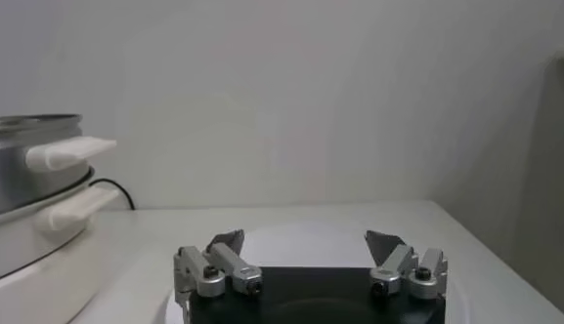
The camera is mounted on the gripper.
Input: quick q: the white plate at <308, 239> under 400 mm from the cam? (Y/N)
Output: N.
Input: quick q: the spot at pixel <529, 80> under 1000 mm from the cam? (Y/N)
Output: Y.
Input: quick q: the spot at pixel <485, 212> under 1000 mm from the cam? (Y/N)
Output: Y.
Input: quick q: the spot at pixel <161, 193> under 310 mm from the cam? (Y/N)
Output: N.
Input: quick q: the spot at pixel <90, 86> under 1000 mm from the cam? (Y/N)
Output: Y.
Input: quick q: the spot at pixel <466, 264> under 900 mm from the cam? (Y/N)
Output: Y.
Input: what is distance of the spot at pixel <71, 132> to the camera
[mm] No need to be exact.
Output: 365 mm.
